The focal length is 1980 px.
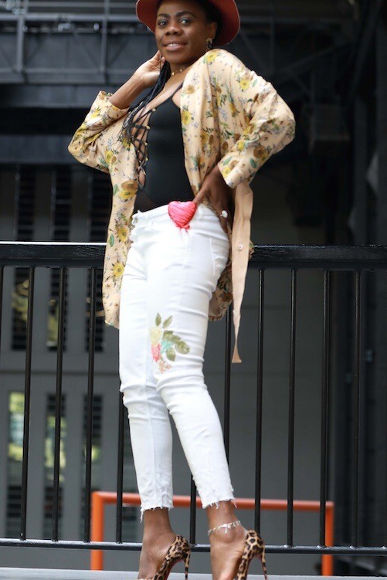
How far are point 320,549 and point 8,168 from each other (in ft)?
109

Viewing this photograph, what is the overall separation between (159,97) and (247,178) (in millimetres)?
537

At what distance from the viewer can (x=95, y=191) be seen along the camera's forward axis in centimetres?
4008

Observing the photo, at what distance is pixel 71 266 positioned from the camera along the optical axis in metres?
7.55

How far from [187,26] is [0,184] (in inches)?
1358

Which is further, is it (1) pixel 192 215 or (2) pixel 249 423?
(2) pixel 249 423

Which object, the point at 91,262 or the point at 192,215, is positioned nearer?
the point at 192,215

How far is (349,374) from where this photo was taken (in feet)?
120

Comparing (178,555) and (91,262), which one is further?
(91,262)

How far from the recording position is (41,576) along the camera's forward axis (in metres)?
7.03

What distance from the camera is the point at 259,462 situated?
288 inches

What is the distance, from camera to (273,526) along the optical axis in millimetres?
37238

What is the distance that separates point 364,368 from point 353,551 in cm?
2365

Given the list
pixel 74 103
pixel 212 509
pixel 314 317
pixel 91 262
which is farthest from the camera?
pixel 314 317

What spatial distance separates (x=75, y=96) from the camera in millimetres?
32680

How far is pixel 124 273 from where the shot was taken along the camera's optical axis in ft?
20.8

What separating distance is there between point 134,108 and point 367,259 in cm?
144

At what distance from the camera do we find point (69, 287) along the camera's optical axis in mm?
39872

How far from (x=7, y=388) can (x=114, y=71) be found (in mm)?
9915

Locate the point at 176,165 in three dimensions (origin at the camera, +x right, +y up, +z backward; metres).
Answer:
(-0.05, 0.39, -6.12)

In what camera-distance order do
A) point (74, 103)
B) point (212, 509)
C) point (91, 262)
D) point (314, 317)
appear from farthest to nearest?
point (314, 317)
point (74, 103)
point (91, 262)
point (212, 509)

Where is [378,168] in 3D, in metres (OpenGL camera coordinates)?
(2.54, 1.66, -27.00)

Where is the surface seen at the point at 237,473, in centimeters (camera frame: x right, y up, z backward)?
(84, -348, -3763)
